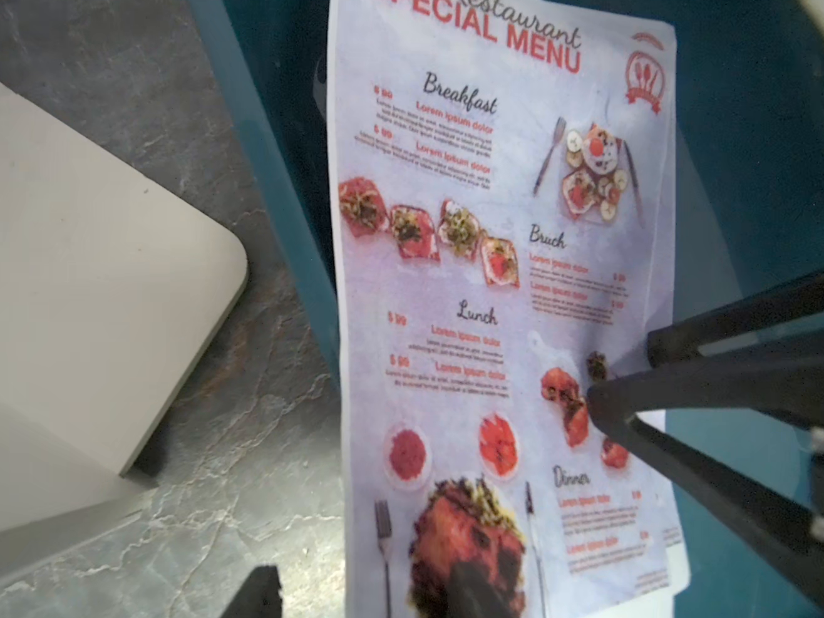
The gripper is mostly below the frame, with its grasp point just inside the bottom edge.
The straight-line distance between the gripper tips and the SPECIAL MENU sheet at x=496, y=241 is 11.3 cm.
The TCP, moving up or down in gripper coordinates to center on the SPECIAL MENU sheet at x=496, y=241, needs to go 5.3 cm up.
